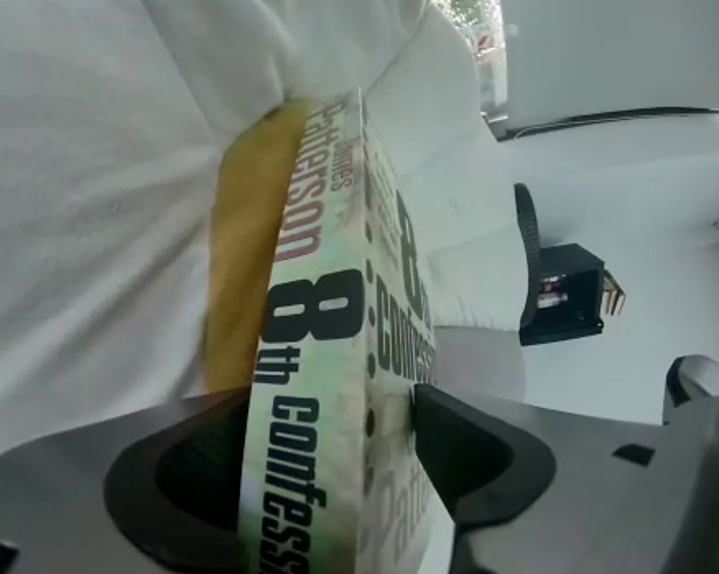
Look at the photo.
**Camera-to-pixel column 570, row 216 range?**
109 centimetres

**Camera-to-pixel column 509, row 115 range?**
84 centimetres

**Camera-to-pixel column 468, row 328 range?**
47 centimetres

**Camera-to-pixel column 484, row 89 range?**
83 centimetres

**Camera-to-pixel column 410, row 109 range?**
30 centimetres

